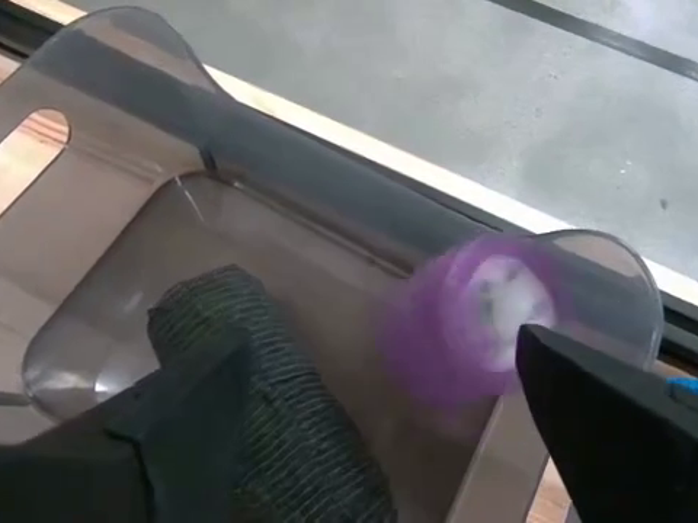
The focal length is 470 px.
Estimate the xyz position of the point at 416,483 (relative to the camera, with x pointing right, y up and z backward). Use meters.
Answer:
(0.026, -0.084, -0.177)

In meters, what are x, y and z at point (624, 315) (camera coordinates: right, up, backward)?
(0.072, -0.014, -0.123)

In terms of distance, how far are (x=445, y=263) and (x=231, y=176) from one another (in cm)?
11.8

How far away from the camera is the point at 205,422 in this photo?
7.8 centimetres

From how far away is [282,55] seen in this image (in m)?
1.39

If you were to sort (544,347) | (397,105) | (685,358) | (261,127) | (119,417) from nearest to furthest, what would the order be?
(119,417) < (544,347) < (261,127) < (685,358) < (397,105)

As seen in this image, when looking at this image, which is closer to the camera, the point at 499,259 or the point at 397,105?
the point at 499,259

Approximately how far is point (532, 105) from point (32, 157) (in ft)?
4.49

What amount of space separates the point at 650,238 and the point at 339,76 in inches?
37.29

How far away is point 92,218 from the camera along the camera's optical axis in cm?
21.2

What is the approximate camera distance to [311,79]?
1360 millimetres

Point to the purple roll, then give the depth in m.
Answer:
(463, 320), 0.144 m

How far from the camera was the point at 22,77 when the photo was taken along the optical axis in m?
0.14

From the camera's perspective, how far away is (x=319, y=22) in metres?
1.44

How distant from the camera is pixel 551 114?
1332 millimetres

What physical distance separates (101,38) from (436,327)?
0.468 ft

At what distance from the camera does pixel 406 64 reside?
54.67 inches

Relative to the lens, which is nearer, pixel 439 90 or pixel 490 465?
pixel 490 465
